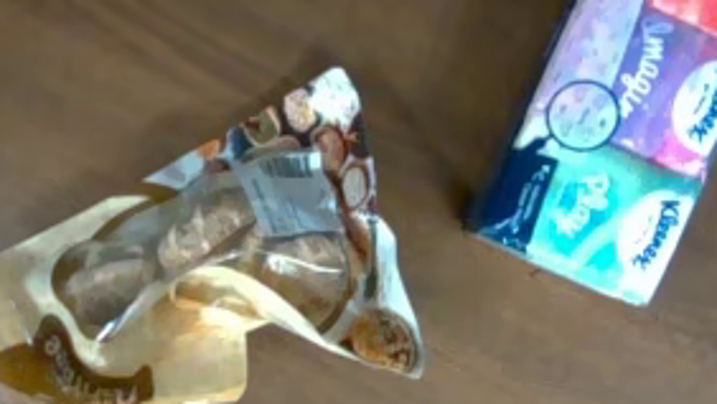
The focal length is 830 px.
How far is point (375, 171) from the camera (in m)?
0.380
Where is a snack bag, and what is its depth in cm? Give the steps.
Location: (108, 316)
Edges: (35, 396), (381, 219)
Span in the image = sqrt((381 - 35)^2 + (396 - 219)^2) = 389 px
Physical span: about 16.2 cm
Depth = focal length * physical span / span in the image = 830 * 16.2 / 389 = 34.6 cm
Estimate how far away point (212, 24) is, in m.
0.380
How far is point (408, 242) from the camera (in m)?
0.382
